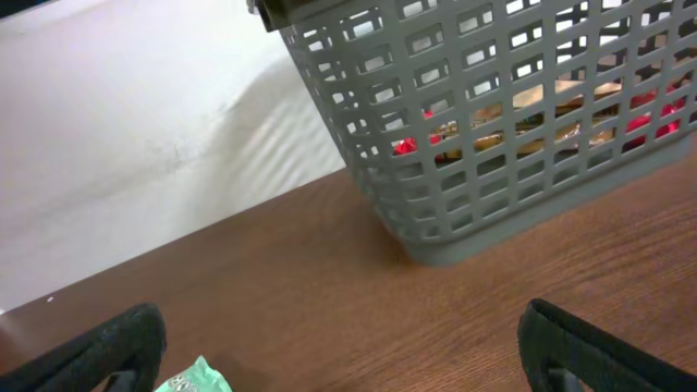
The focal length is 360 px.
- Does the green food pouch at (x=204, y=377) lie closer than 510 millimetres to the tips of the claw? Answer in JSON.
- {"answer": true}
